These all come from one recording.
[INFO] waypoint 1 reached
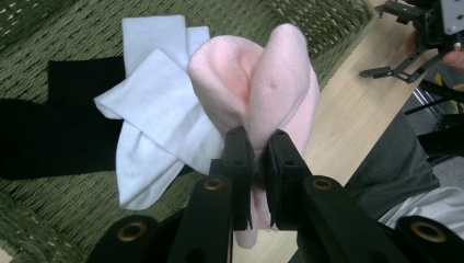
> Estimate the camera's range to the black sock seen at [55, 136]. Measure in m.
0.235 metres
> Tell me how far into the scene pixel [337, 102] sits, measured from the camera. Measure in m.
0.362 metres
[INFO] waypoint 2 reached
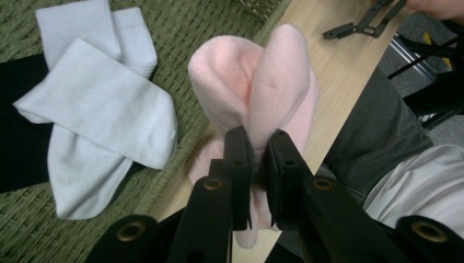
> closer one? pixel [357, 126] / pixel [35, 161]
Pixel [35, 161]
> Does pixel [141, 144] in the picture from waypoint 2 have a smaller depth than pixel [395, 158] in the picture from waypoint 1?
Yes
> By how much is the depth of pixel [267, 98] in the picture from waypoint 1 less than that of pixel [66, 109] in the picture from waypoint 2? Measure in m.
0.133 metres
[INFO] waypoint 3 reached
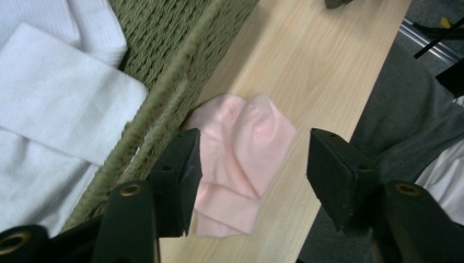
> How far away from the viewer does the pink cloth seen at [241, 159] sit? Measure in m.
0.215 metres
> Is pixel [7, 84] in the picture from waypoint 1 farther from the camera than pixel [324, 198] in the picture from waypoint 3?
Yes
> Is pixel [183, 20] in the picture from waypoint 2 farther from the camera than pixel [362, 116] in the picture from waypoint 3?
No
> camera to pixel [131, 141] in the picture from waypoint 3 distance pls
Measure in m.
0.114 metres
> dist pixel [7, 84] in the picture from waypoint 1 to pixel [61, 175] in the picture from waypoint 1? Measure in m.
0.106 metres
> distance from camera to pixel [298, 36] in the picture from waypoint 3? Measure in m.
0.277 metres
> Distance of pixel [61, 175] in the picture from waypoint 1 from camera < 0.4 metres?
Yes
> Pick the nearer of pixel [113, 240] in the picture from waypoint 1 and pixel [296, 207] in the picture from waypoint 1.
Pixel [113, 240] in the picture from waypoint 1
